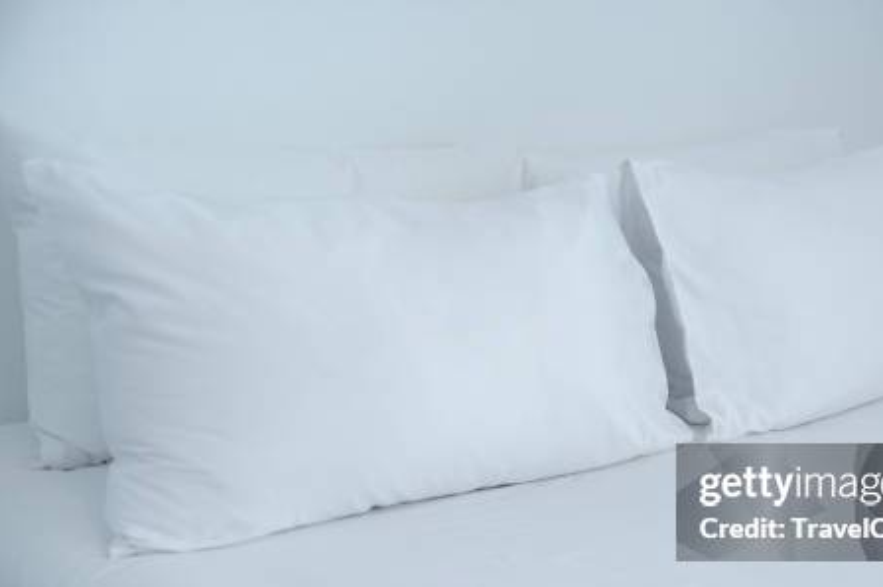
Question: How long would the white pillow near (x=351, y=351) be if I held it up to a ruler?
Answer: around 0.65m

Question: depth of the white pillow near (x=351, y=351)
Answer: around 2.25m

